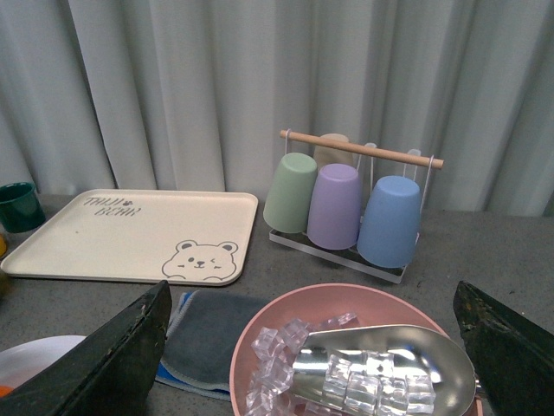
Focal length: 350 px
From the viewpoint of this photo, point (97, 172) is 72 centimeters away.
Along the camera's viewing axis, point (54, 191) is 76 centimeters out.
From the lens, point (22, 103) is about 65 centimeters away.
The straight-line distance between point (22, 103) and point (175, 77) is 32 centimeters.
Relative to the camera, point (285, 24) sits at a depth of 54 centimeters.
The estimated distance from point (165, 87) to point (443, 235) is 56 centimeters.
